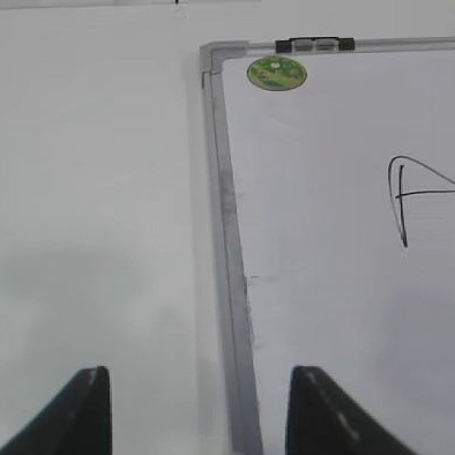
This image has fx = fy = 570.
Question: Which way, and how far, should the hand shift sideways to be centered on the broken curved stroke, in m? Reply in plain English.
Answer: 0.152 m right to line up with the broken curved stroke.

Question: please estimate depth for the broken curved stroke
(in m) Tell me briefly.
Answer: 0.421 m or so.

